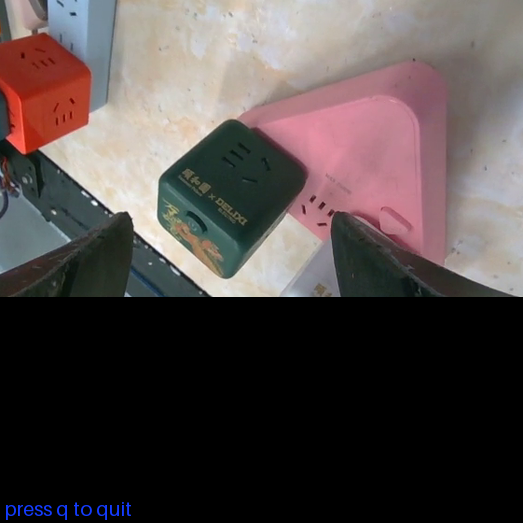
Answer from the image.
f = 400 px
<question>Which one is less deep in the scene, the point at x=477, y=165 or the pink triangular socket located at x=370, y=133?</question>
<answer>pink triangular socket located at x=370, y=133</answer>
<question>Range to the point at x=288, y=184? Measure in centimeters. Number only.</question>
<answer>20.7</answer>
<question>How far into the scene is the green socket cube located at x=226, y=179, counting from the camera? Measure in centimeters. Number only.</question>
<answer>19.7</answer>
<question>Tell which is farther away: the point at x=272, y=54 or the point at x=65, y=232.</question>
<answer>point at x=65, y=232</answer>
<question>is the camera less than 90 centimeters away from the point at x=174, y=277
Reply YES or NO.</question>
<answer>YES</answer>
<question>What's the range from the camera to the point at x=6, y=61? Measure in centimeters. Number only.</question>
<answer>27.5</answer>
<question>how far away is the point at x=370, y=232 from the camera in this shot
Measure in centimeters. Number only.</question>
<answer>12.2</answer>
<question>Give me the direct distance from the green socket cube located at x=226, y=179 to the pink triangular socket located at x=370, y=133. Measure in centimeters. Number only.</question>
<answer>7.1</answer>
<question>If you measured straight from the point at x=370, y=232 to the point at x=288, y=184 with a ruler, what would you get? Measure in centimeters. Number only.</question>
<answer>8.7</answer>
